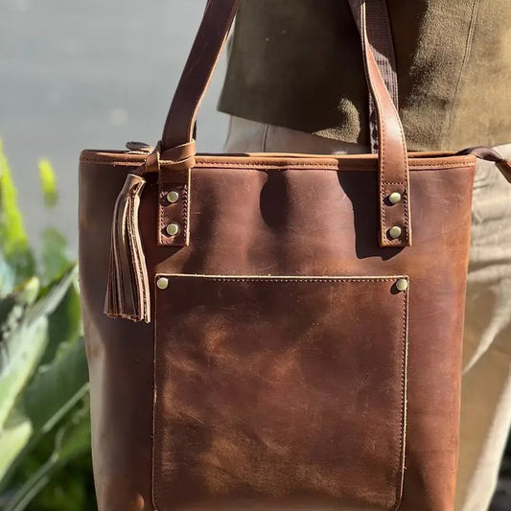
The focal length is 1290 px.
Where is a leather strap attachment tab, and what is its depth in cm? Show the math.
Location: (174, 191)
Edge pixels: (173, 148), (174, 245)
Apparent span = √((174 - 173)² + (245 - 148)²) = 97 px
Physical span ≈ 8.9 cm
Distance = focal length · physical span / apparent span = 1290 · 8.9 / 97 = 118.4 cm
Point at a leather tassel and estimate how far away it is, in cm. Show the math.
Location: (127, 258)
Edge pixels: (127, 317), (129, 174)
Apparent span = √((129 - 127)² + (317 - 174)²) = 143 px
Physical span ≈ 12.8 cm
Distance = focal length · physical span / apparent span = 1290 · 12.8 / 143 = 115.5 cm
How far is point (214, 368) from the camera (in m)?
1.20
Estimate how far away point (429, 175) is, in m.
1.21
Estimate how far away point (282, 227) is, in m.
1.19
